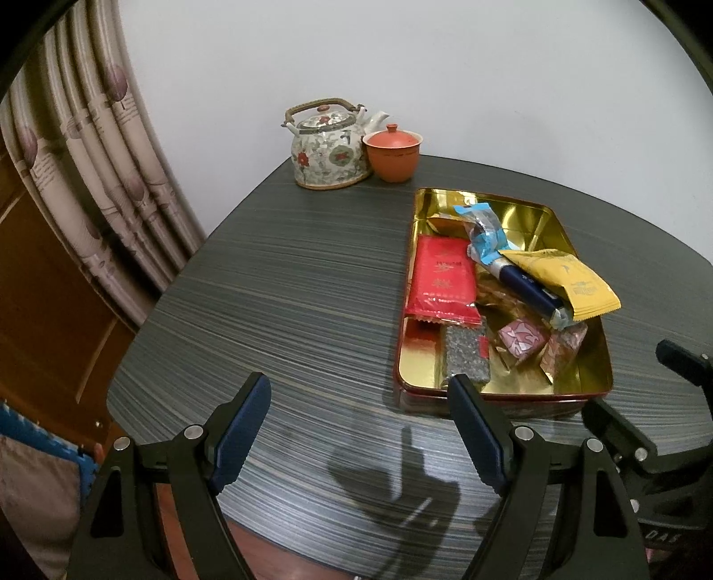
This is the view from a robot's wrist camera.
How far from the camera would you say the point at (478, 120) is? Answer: around 37.8 cm
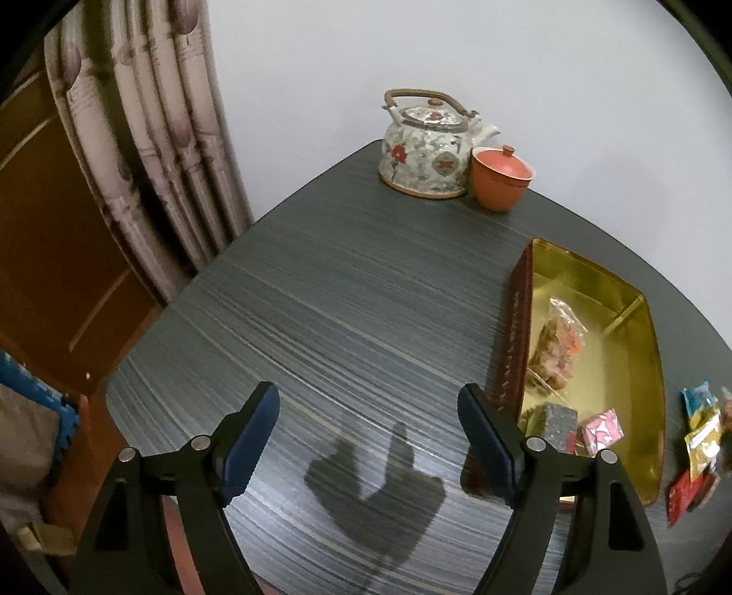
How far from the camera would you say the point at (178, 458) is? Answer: around 6.1 cm
